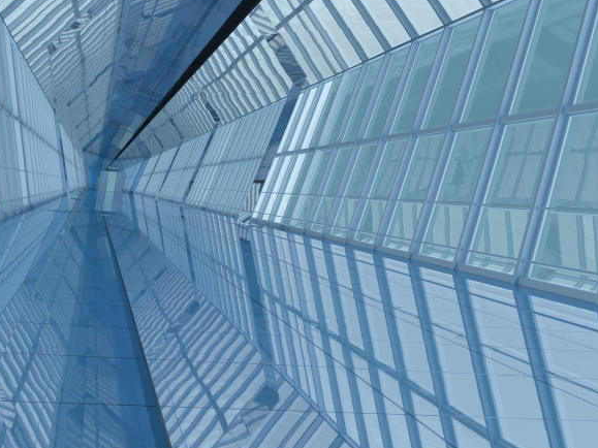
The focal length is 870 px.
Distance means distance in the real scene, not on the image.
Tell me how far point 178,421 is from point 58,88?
1348 inches

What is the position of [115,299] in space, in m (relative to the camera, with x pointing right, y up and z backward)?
(-1.32, -0.50, -6.89)

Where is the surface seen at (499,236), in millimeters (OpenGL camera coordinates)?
(7374, -437, -34180)

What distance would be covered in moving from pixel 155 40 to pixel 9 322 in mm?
13799

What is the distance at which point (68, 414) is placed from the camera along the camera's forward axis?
3.54m

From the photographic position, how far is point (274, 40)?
17428 mm

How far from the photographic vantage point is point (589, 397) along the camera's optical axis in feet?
15.4

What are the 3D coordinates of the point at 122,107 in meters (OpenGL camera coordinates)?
(-7.23, 4.54, -36.55)

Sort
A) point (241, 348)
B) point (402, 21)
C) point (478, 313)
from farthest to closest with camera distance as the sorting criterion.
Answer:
1. point (402, 21)
2. point (478, 313)
3. point (241, 348)

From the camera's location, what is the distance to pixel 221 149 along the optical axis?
147 feet

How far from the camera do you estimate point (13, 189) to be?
20.1m

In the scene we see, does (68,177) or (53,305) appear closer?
(53,305)

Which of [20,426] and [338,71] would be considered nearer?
[20,426]

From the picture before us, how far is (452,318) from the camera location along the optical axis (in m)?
7.52

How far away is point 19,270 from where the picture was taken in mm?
8343

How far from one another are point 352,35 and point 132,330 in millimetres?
13231

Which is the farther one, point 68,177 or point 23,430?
point 68,177

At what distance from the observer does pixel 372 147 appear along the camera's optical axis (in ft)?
119

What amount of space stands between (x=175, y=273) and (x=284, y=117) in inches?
704

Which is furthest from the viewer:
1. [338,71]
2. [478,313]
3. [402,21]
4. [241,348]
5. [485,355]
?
[338,71]

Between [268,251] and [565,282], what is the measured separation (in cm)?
2448

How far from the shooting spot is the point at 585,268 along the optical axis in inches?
1458

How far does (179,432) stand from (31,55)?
22.6 meters
